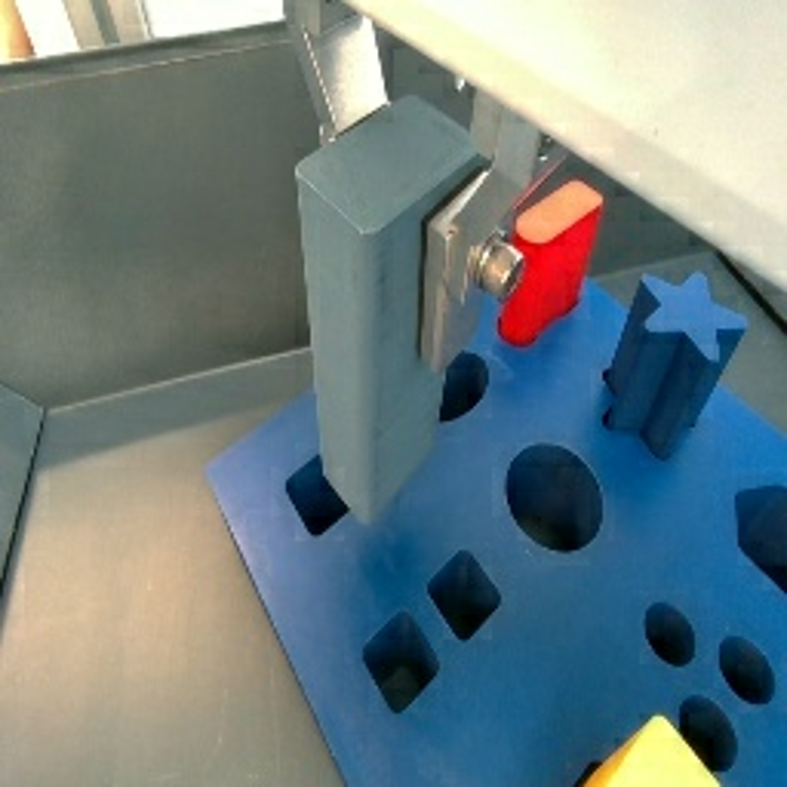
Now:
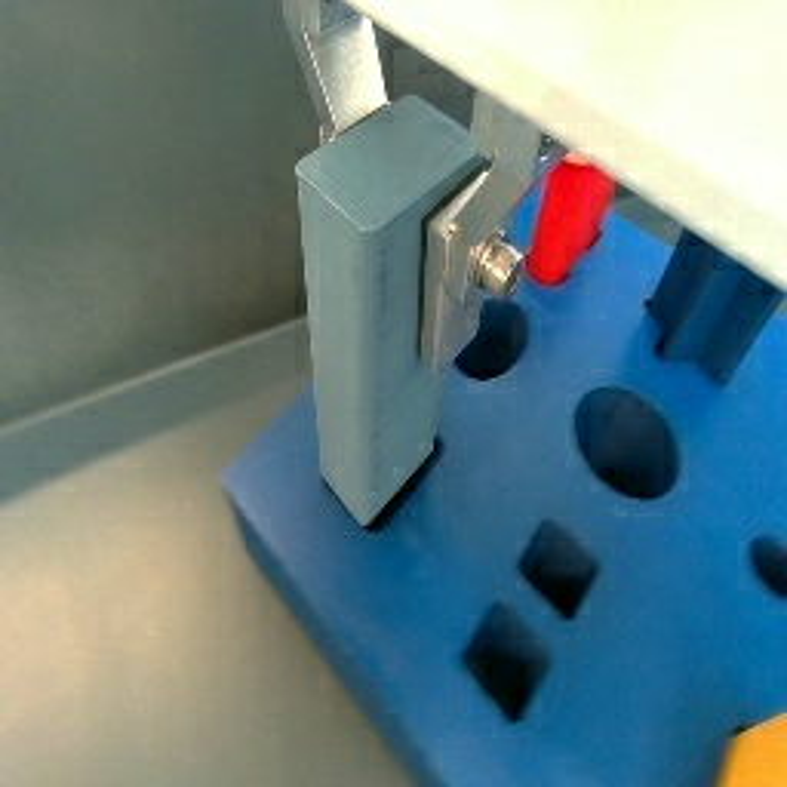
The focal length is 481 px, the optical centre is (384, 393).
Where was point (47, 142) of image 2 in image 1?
[111, 187]
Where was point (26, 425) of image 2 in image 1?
[83, 403]
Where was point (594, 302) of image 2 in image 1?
[555, 366]
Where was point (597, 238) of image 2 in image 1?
[572, 306]
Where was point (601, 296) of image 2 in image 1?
[562, 361]
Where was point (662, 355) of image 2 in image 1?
[608, 423]
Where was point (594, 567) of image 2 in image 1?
[496, 600]
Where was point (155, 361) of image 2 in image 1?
[185, 365]
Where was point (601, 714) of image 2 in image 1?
[470, 722]
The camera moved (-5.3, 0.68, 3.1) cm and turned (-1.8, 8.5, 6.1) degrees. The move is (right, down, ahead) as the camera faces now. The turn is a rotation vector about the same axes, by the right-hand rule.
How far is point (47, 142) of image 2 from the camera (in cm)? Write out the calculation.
Same point in image 1: (111, 187)
Lens distortion: small, but non-square pixels can throw off triangulation
Depth ~ 21.3 cm
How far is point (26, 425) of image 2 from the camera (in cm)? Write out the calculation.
Same point in image 1: (83, 403)
Lens distortion: small
Without the rotation = (83, 403) rotated by (1.8, -8.5, -6.1) degrees = (-24, 428)
Shift in x = -24 - 26 = -50 px
Pixels from centre = -24 - 384 = -408 px
Depth = (focal length * move right - pixels from centre * move ahead) / shift = (481 * (-5.3) - (-408) * 3.1) / (-50) = (-2549.3 - (-1264.8)) / (-50) = -1284.5 / (-50) = 25.7 cm
